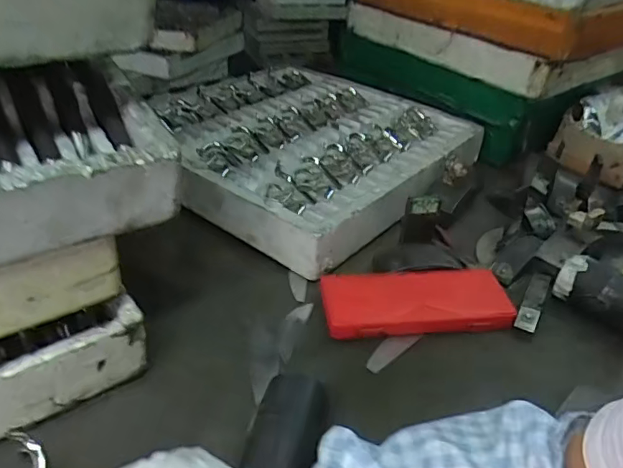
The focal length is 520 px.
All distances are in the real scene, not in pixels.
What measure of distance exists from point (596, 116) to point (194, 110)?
0.91 m

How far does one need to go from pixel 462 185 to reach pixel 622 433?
67.9cm

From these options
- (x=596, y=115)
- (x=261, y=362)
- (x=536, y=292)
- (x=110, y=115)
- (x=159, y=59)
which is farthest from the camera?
(x=159, y=59)

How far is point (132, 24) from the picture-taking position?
44.0 centimetres

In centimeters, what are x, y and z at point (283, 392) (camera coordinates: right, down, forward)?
(-2.8, 15.8, 51.2)

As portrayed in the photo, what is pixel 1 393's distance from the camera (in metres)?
0.49

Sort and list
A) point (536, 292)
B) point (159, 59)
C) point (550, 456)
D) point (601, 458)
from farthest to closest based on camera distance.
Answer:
1. point (159, 59)
2. point (536, 292)
3. point (550, 456)
4. point (601, 458)

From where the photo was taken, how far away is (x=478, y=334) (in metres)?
0.70

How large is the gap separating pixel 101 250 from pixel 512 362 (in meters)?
0.52

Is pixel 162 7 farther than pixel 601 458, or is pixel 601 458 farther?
pixel 162 7

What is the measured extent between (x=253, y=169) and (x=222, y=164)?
0.08 m

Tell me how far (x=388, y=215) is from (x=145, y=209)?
434mm

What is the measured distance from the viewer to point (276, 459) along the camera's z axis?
1.487 ft

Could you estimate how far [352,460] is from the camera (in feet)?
1.18

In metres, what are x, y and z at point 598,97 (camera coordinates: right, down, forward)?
(0.677, -0.323, 1.216)

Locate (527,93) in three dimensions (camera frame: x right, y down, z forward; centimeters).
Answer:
(44.8, -29.1, 106.7)

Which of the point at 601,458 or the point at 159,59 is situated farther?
the point at 159,59

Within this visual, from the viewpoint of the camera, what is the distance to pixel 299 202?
79.5 centimetres

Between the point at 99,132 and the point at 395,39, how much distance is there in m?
0.90

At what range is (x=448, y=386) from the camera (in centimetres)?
63.6

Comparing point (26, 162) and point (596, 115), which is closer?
point (26, 162)

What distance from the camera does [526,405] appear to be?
0.41 m

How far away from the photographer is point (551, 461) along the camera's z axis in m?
0.37
